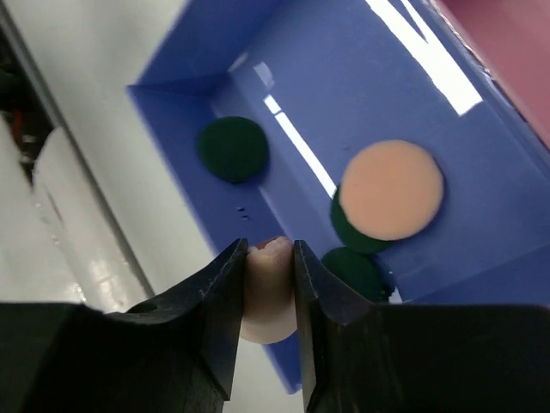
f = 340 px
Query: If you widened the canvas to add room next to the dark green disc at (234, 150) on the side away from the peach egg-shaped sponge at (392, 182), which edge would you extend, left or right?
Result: Left.
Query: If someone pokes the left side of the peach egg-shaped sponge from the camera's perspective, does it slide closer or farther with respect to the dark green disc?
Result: Farther.
